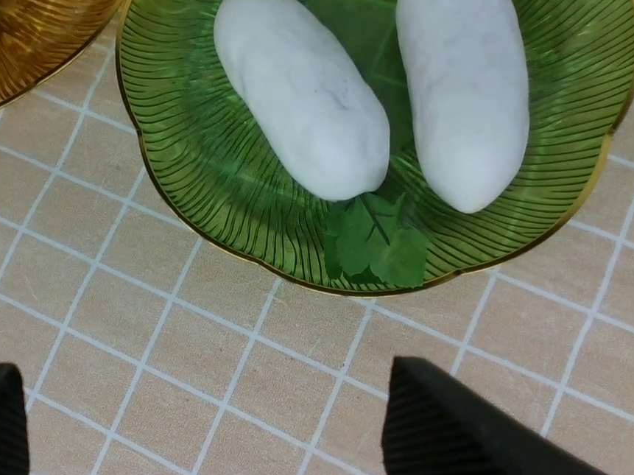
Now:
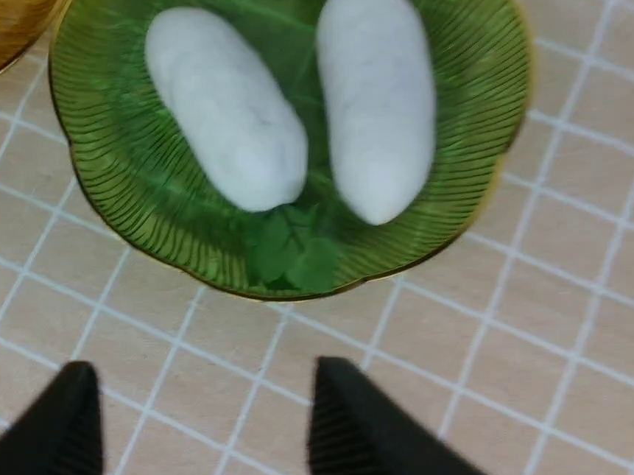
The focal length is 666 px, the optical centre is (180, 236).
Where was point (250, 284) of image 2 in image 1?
[331, 277]
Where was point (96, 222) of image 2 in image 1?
[167, 212]
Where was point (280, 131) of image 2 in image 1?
[361, 114]
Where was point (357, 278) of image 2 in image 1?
[448, 271]
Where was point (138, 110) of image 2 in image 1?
[207, 97]
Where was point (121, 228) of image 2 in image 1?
[193, 220]
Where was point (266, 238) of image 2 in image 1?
[347, 228]
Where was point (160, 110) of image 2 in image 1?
[231, 96]
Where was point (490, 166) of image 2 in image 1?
[595, 149]
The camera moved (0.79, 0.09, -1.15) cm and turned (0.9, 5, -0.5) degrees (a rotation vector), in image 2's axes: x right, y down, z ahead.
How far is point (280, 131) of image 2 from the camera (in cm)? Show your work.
In image 1: (361, 114)
Lens distortion: small
Without the rotation = (361, 114) rotated by (-0.9, -5, 0.5) degrees = (300, 128)
Disparity in x = 300 − 280 = 20 px
Pixels from centre = 300 − 180 = 120 px
Depth = (focal length × move right − pixels from centre × move ahead) ÷ disparity = (666 × 0.79 − 120 × (-1.15)) ÷ 20 = (526.14 − (-138)) ÷ 20 = 664.14 ÷ 20 = 33.2 cm
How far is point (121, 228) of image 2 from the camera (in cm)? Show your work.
In image 1: (193, 220)
Lens distortion: small
Without the rotation = (193, 220) rotated by (-0.9, -5, 0.5) degrees = (135, 230)
Disparity in x = 135 − 121 = 14 px
Pixels from centre = 135 − 180 = -45 px
Depth = (focal length × move right − pixels from centre × move ahead) ÷ disparity = (666 × 0.79 − (-45) × (-1.15)) ÷ 14 = (526.14 − 51.75) ÷ 14 = 474.39 ÷ 14 = 33.9 cm
